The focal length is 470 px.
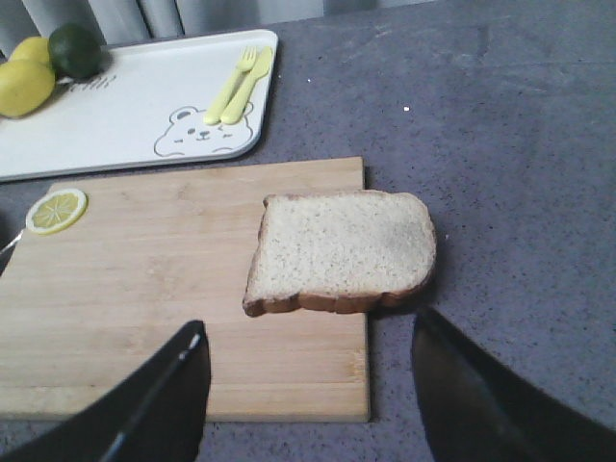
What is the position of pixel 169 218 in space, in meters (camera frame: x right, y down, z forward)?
(-0.123, -0.001, 0.431)

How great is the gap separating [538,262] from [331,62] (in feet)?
1.218

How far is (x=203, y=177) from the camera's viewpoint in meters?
0.463

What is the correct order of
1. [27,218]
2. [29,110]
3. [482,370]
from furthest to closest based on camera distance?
[29,110]
[27,218]
[482,370]

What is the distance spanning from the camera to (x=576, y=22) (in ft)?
1.867

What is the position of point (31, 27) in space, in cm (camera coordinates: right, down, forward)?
(-45.2, -31.8, 78.9)

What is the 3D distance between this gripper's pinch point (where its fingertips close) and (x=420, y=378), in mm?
25

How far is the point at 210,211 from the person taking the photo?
430mm

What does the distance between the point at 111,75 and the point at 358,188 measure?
442 mm

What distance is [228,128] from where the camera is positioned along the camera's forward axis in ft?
1.761

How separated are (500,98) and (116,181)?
0.402m

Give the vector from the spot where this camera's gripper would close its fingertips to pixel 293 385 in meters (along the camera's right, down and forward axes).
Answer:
(-0.011, 0.074, 0.189)

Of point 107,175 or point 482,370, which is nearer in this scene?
point 482,370

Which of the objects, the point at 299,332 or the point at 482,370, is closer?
the point at 482,370

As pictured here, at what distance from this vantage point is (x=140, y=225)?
43.1 cm

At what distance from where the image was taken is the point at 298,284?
33.7cm

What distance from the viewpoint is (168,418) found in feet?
0.271

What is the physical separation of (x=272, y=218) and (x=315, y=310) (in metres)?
0.087

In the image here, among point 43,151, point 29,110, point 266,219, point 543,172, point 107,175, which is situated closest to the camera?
point 266,219

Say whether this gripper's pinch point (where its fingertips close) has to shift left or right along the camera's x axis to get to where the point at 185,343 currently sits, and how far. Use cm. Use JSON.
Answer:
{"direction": "left", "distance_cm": 2.8}

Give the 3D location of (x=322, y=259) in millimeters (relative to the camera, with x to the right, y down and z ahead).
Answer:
(13, 29, 349)

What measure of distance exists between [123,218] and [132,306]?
10.4cm

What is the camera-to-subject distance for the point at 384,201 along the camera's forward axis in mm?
377

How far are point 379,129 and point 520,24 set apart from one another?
25.4cm

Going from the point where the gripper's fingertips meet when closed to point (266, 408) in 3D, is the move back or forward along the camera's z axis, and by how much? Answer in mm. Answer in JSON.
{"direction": "forward", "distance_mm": 182}

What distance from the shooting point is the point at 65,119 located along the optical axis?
60.7 centimetres

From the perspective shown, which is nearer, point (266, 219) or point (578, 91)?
point (266, 219)
